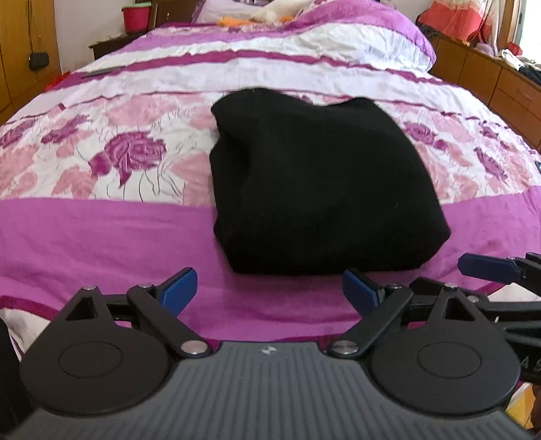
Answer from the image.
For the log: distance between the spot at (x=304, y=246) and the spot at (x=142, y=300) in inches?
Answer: 4.3 in
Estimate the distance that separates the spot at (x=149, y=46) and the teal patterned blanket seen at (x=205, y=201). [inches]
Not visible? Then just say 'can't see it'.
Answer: can't see it
